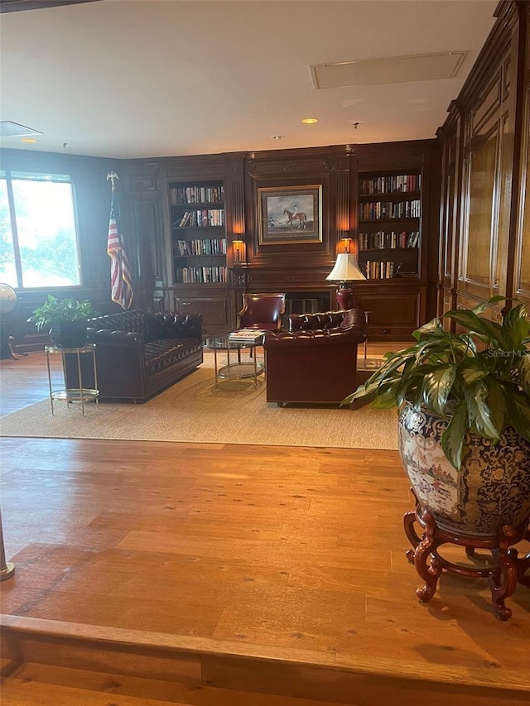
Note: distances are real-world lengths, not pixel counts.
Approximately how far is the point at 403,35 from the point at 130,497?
12.0 feet

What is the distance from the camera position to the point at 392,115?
584 centimetres

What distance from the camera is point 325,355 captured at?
4.33 meters

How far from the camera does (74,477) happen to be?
10.4 feet

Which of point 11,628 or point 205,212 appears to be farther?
point 205,212

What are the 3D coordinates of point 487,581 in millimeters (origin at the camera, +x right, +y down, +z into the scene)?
(893, 918, 2092)

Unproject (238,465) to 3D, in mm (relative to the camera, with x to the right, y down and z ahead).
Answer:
(-163, 706, 3262)

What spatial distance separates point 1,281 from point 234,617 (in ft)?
22.1

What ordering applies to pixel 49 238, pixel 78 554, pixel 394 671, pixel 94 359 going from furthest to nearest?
1. pixel 49 238
2. pixel 94 359
3. pixel 78 554
4. pixel 394 671

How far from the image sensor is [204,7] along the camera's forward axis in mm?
3289

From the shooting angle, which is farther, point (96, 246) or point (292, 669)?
point (96, 246)

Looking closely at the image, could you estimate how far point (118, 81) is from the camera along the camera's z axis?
4.54 metres

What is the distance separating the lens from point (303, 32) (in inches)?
145

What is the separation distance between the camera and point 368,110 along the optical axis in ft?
18.4

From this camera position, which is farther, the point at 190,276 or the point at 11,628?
the point at 190,276

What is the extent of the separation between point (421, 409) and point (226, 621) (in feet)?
3.40

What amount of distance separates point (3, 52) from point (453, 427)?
421 cm

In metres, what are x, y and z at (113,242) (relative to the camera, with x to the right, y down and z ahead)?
(-2.22, -1.62, 7.65)

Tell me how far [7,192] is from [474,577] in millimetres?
7557

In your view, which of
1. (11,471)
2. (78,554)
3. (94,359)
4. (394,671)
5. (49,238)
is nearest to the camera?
(394,671)

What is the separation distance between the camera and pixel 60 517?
2.66 metres

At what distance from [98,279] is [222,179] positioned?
2.46 metres

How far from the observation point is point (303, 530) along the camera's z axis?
8.12 feet
